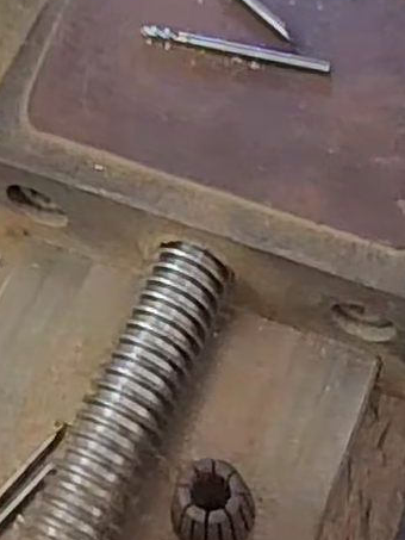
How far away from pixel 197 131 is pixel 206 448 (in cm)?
8.1

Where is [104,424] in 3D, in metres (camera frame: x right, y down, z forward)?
(-0.023, 0.036, 0.193)

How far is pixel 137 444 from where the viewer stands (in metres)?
0.192

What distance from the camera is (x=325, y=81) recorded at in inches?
8.49

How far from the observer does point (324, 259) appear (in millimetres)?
195

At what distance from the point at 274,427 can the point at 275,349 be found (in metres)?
0.022

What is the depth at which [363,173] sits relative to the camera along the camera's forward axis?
20.3cm

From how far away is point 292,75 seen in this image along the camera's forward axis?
21.7cm

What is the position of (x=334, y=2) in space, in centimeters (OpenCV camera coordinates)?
(3.5, -7.0, 22.8)

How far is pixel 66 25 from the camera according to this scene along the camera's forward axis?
8.99 inches

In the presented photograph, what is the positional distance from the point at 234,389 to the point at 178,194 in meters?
0.055

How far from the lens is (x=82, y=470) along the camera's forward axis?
0.613 ft

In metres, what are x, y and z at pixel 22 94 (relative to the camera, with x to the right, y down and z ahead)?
(-0.046, -0.044, 0.219)

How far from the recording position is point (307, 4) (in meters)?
0.229

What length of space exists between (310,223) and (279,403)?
0.165ft

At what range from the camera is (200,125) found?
21.3 cm

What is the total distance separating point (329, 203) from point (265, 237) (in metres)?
0.018
